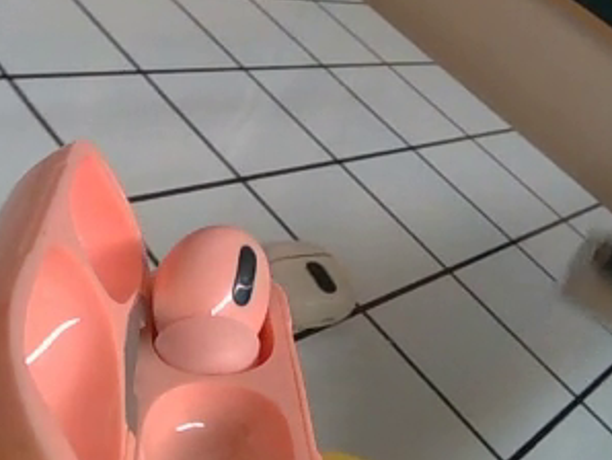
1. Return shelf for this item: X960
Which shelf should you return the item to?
Shelf X960
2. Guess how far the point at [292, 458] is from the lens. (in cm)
8.0 centimeters.
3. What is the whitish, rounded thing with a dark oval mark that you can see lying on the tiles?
It looks like a white earbud.
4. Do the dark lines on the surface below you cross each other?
Yes, they form a grid.
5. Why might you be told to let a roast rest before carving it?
Resting helps the meat hold on to its juices when it is cut.
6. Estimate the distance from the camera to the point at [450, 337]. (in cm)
45.7 centimeters.
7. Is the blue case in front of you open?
It's open, but it's pink, not blue.
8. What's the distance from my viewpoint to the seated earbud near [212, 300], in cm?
9.6 centimeters.
